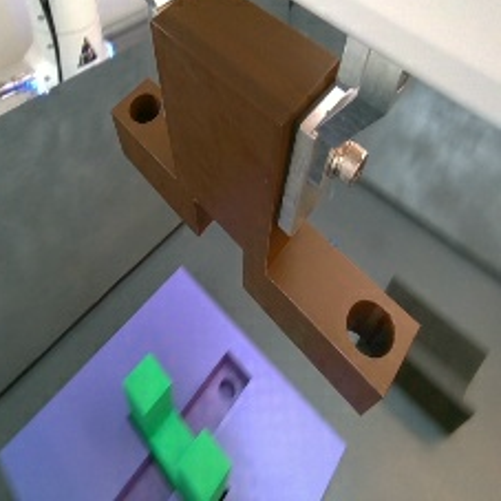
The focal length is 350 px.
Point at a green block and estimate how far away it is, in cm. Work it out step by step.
Location: (146, 387)
Edges: (128, 375), (167, 414)
Size in pixels = √((167 - 128)² + (414 - 375)²) = 55 px
Actual size ≈ 4.6 cm
Distance from the camera = focal length × actual size / size in pixels = 350 × 4.6 / 55 = 29.3 cm
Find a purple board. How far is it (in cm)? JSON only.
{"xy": [82, 444], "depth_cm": 31.8}
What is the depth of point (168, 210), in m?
0.522
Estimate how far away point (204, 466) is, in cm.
26.5
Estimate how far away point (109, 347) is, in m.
0.371
